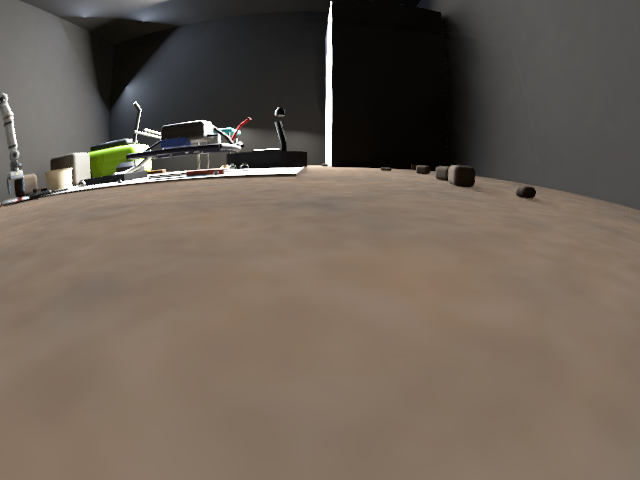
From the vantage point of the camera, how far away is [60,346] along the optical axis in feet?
0.23

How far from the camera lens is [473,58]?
236.0cm

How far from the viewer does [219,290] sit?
0.425 ft

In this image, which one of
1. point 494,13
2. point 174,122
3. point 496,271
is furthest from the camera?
point 174,122

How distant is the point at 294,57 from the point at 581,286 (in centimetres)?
528.3

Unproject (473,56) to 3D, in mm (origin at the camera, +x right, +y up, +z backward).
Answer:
(1709, 2043, -2349)

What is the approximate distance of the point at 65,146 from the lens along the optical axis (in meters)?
3.21

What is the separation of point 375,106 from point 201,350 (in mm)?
3480

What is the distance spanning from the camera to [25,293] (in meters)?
0.10

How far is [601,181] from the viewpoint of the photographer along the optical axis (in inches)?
43.47

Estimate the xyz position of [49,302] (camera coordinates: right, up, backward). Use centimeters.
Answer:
(-14.3, -3.3, -9.8)

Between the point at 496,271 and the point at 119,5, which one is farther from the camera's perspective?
the point at 119,5

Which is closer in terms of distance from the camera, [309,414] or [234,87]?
[309,414]

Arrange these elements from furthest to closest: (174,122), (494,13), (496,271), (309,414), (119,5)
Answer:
(174,122), (119,5), (494,13), (496,271), (309,414)

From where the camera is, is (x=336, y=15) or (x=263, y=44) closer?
(x=336, y=15)

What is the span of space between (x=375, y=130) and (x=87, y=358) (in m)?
3.45

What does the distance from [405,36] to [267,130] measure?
276.2 centimetres

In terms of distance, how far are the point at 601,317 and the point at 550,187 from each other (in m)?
2.25

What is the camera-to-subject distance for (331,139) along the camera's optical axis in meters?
3.19

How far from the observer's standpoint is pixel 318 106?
4514 millimetres

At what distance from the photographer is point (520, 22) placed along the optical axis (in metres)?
1.48

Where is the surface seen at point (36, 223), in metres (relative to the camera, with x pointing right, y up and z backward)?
(-0.491, 0.029, -0.311)

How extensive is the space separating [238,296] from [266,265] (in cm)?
4.1
